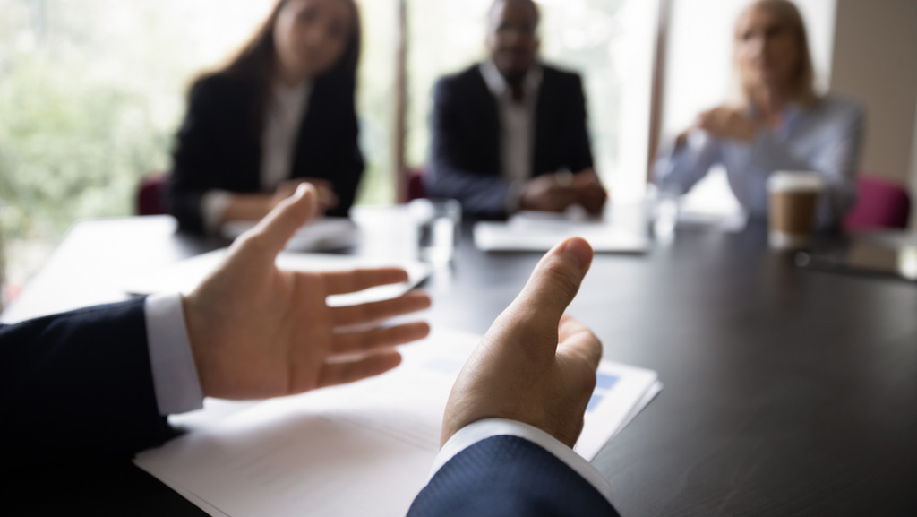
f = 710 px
What's the z-distance of the glass of water located at [436, 228] from the camera?
Answer:
91.0 cm
Okay, the coffee cup versus the dark suit sleeve located at [193, 157]: which one's closer to the camera?
Answer:
the coffee cup
What's the camera's distance to the white shirt cuff located at [526, 435]?
Answer:
38.4 cm
